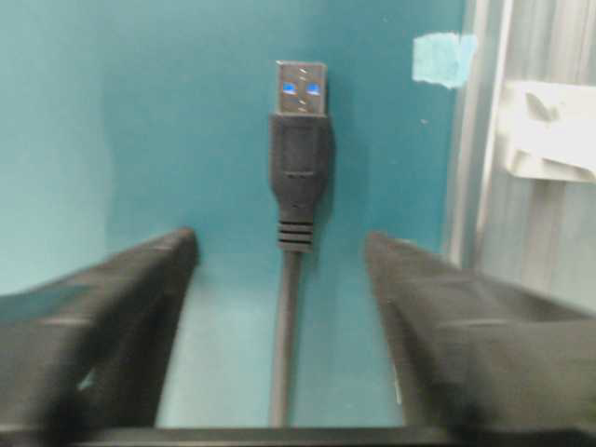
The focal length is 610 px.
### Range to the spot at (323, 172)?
15.3cm

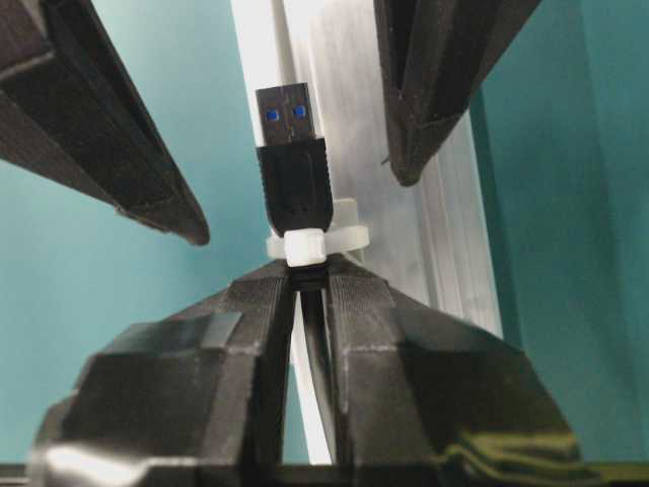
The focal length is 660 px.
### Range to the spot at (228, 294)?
11.9cm

